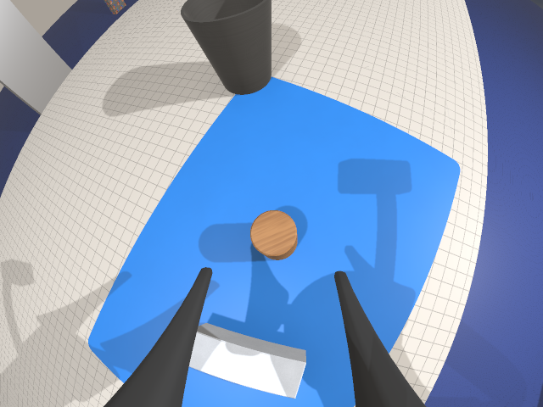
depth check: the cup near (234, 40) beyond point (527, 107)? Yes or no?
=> no
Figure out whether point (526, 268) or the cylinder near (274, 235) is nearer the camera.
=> The cylinder near (274, 235) is the nearer one.
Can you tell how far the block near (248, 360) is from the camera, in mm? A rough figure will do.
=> Depth: 159 mm.
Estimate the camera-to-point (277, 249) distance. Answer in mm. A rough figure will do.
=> Point (277, 249) sits about 178 mm away.
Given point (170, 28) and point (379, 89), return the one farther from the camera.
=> Looks like point (170, 28).
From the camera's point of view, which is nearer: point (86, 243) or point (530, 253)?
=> It looks like point (86, 243) is nearer.
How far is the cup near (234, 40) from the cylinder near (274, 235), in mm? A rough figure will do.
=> 164 mm
